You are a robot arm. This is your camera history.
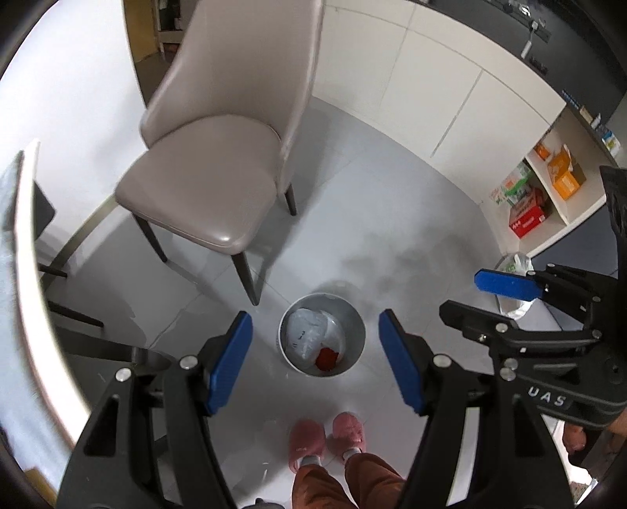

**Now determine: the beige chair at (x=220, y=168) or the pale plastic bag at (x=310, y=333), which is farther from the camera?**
the pale plastic bag

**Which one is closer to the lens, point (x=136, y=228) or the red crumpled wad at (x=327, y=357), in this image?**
the red crumpled wad at (x=327, y=357)

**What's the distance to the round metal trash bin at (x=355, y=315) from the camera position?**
25.0 inches

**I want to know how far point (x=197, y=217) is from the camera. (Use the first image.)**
18.7 inches

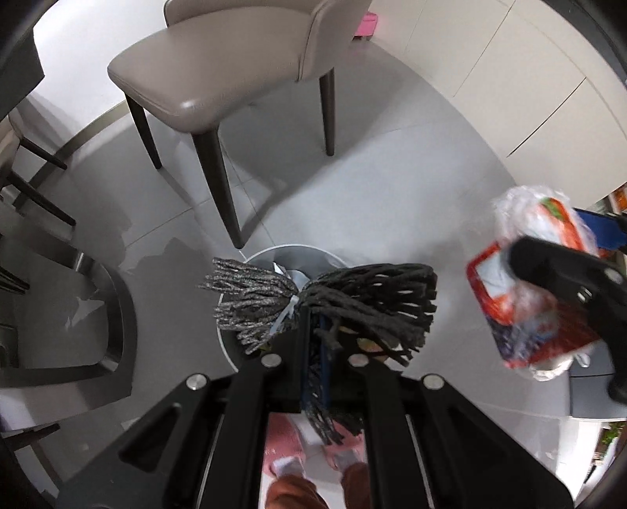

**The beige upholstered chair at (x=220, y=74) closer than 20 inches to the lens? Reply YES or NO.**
YES

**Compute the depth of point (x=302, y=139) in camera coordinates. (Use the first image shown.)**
49.7 inches

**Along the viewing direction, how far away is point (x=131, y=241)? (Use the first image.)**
34.8 inches

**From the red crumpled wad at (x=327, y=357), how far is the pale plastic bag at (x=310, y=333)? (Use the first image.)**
4.7 inches

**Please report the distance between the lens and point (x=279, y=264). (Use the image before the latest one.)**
36.8 inches

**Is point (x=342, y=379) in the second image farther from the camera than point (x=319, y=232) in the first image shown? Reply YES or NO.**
NO

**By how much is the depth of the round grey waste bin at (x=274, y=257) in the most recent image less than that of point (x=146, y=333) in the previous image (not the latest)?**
13.8 inches

